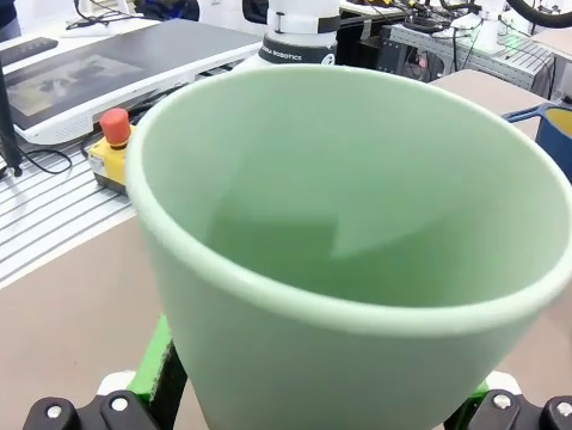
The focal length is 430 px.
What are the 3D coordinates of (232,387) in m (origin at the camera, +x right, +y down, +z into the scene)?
(-0.010, 0.030, 0.072)

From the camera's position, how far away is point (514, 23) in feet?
6.166

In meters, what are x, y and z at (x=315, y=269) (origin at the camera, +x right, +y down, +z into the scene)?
(0.010, 0.018, 0.145)

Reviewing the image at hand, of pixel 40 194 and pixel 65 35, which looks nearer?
pixel 40 194

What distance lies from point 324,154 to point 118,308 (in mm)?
173

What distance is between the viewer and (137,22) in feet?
3.395

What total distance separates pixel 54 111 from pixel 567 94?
431.0 cm

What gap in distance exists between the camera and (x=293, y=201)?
131mm

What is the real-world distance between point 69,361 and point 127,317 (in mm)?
44

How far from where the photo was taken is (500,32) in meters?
1.710

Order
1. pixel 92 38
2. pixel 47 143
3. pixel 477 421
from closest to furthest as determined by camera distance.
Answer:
pixel 477 421
pixel 47 143
pixel 92 38

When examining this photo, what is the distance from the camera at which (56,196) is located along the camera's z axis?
53.5 centimetres

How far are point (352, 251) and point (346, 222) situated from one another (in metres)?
0.011

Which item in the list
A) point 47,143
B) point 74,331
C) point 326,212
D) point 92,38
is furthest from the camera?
point 92,38

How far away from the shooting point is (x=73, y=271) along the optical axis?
25.6cm

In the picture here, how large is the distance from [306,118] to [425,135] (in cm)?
3.3

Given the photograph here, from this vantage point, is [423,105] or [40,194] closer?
[423,105]

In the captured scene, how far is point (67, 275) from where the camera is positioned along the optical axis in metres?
0.253

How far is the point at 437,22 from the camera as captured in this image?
5.269 feet

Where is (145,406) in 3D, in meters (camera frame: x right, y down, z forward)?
(-0.035, 0.047, 0.095)

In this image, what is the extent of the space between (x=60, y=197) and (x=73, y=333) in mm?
379

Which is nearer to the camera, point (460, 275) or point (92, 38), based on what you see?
point (460, 275)

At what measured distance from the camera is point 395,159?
0.118 meters
